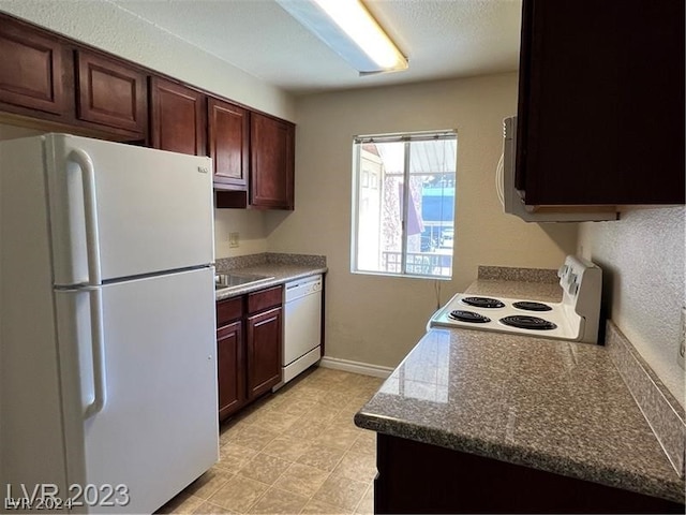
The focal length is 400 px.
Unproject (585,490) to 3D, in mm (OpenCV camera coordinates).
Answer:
(486, 466, 808)

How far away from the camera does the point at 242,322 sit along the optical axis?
265 cm

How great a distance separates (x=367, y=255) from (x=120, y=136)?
7.01 feet

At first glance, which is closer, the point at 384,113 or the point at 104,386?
the point at 104,386

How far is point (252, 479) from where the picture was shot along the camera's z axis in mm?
2105

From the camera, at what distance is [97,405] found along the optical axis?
4.76 feet

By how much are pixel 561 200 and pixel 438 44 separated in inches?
81.0

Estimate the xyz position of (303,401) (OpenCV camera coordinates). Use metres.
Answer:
(-0.29, 1.07, 3.01)

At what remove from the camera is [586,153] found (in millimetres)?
751

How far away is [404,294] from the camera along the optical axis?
3.38 meters

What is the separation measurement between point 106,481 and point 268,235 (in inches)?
99.9

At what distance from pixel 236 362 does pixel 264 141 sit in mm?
1741

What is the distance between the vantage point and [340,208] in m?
3.53

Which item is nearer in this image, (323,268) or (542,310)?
(542,310)

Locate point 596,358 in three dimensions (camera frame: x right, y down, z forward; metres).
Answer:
(0.85, 0.34, 1.35)

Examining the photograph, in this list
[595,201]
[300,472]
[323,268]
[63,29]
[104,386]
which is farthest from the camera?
[323,268]

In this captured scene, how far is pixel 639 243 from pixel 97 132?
2.39 m

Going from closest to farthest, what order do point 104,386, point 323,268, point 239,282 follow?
1. point 104,386
2. point 239,282
3. point 323,268

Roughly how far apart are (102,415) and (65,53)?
159 cm

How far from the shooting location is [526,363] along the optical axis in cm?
129

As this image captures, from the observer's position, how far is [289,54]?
263 centimetres

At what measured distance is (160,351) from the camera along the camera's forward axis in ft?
5.72

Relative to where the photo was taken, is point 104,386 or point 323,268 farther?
point 323,268
